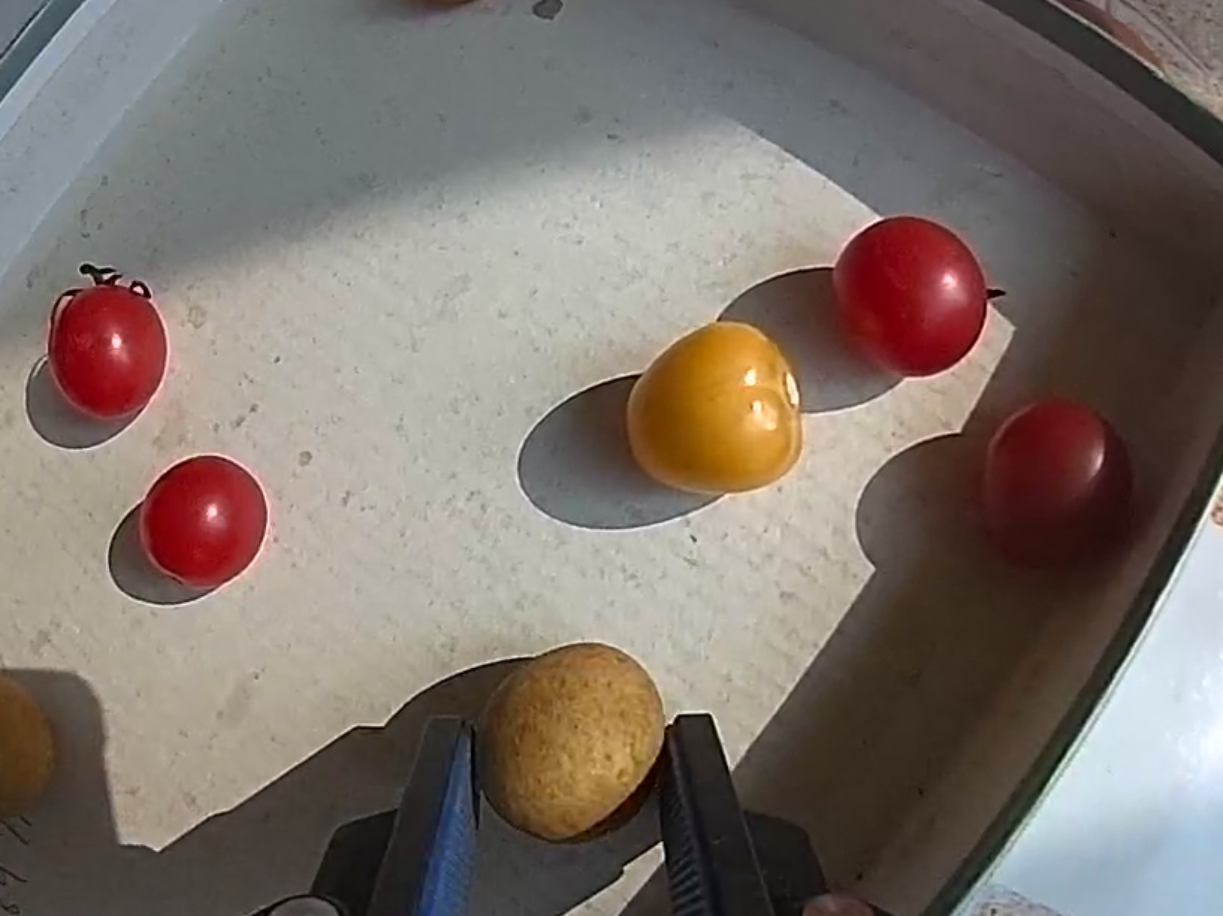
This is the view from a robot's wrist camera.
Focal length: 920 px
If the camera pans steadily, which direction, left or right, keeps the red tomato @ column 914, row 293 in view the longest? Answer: Right
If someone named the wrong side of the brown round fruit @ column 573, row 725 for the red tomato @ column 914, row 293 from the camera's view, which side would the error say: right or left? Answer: Left
